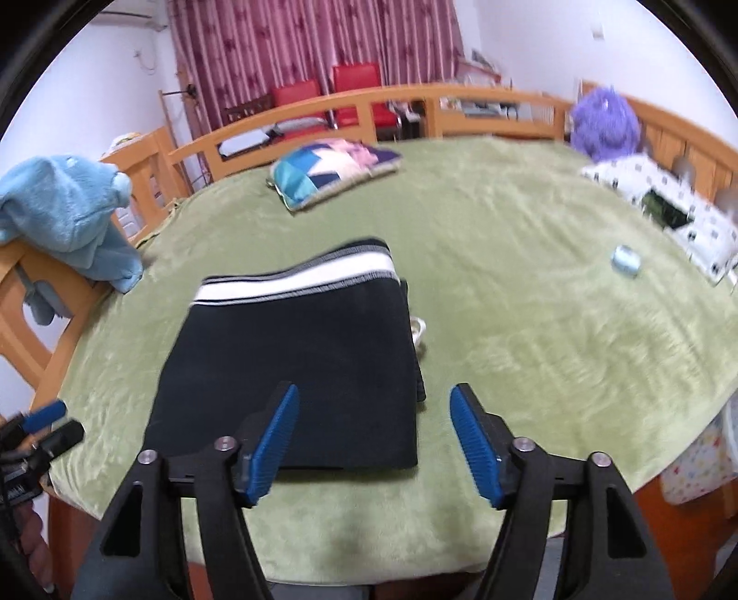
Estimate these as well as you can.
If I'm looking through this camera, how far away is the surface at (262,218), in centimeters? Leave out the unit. 67.6
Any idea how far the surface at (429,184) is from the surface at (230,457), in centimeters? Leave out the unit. 75.0
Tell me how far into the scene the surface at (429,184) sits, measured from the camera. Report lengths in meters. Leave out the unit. 0.684
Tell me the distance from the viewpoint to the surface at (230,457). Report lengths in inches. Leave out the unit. 2.6
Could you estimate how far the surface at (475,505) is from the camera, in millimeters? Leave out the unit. 202
